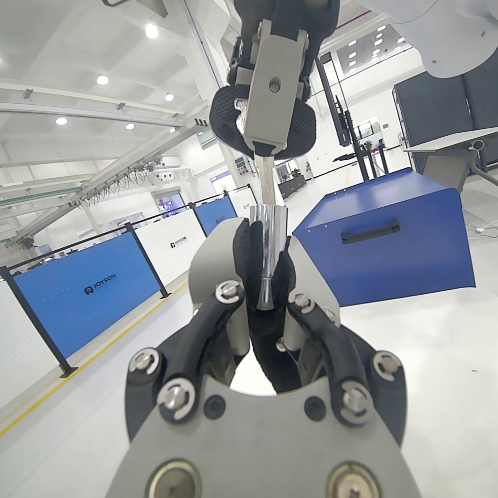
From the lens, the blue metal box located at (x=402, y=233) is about 57.7cm away.
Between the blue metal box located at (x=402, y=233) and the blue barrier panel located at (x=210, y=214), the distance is 472.4cm.
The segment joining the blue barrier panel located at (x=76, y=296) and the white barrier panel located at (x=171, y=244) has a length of 153.8cm.
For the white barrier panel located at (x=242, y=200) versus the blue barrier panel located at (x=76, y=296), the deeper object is the white barrier panel.
